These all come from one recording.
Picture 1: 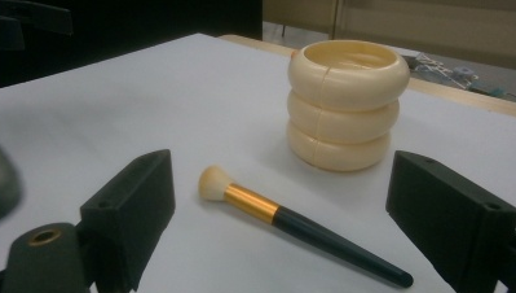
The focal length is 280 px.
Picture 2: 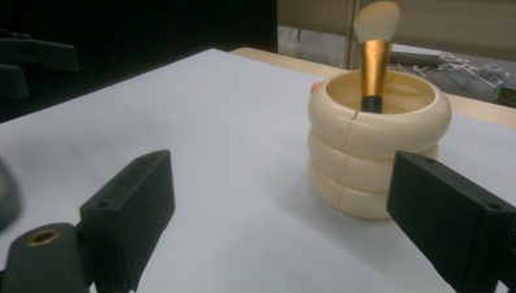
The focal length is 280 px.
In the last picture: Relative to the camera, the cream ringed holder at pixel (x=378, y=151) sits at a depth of 7.6 in.
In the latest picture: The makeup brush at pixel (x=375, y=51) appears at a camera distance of 9.1 in.
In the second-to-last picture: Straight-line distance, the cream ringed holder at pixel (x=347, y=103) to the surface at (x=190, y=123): 8.0 in.
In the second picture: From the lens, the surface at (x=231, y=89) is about 18.7 in away.
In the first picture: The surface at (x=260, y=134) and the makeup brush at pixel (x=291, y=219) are 5.5 in apart.
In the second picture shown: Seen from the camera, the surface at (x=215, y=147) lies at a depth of 13.6 in.
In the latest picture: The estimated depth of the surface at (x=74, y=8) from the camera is 28.0 in.
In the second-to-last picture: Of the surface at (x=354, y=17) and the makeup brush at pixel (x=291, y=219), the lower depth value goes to the makeup brush at pixel (x=291, y=219).
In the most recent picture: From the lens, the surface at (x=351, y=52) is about 70.7 in away.
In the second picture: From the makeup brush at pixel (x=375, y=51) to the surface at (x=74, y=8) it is 31.3 in.
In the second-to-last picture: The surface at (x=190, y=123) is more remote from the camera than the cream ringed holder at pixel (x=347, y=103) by 5.2 in.
